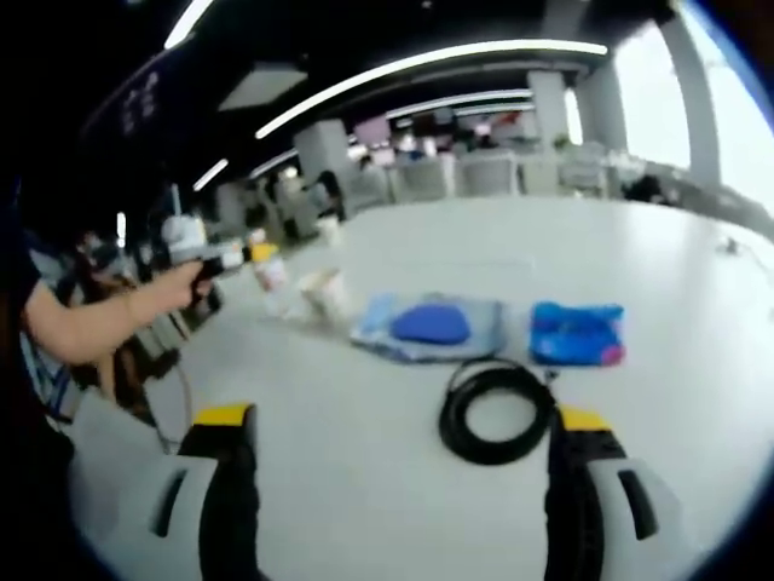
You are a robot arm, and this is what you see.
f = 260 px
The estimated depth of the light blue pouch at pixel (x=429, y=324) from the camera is 13.5 inches.
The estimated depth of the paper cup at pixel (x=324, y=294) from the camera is 14.7 inches.
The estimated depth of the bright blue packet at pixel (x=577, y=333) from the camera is 9.9 inches.
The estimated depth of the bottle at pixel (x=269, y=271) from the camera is 16.7 inches.
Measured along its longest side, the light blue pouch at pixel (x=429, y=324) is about 8.0 inches.
